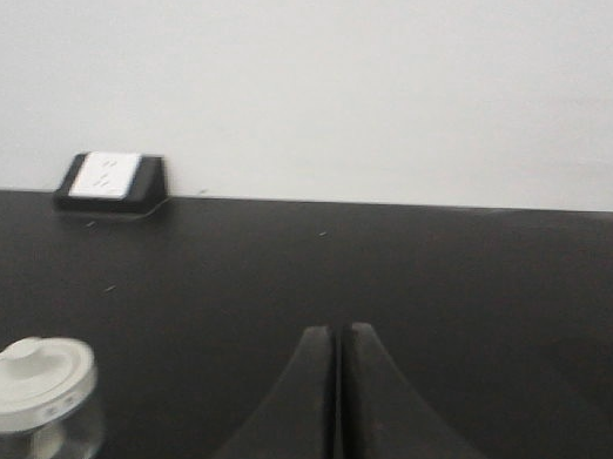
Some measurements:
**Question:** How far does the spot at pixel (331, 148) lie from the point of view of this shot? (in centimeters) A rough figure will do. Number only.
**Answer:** 89

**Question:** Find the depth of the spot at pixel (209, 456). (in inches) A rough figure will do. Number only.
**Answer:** 17

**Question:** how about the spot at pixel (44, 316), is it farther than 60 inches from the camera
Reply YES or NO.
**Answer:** NO

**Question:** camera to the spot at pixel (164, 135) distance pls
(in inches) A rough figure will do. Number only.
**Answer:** 37

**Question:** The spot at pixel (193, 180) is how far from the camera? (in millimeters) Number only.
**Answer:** 958

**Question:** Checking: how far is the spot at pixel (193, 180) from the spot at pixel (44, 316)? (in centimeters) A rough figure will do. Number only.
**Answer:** 37

